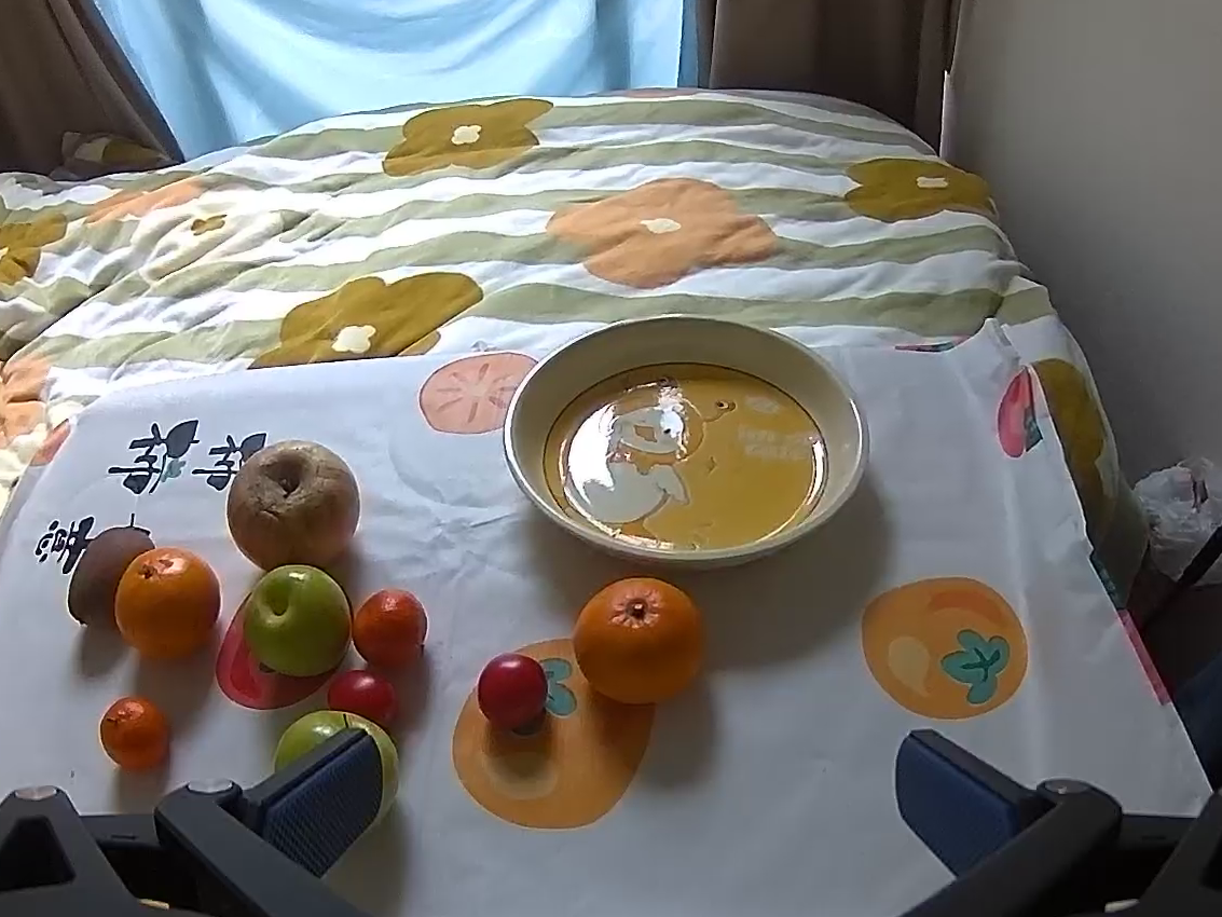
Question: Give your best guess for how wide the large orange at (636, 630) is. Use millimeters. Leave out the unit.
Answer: 57

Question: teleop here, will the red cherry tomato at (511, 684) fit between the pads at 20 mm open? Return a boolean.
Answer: False

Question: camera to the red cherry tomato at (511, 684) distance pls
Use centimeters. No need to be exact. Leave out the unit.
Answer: 35

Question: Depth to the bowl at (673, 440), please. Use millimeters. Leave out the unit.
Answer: 466

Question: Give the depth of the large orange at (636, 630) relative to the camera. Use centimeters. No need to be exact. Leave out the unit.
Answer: 34

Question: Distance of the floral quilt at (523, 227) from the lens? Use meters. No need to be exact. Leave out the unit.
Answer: 0.99

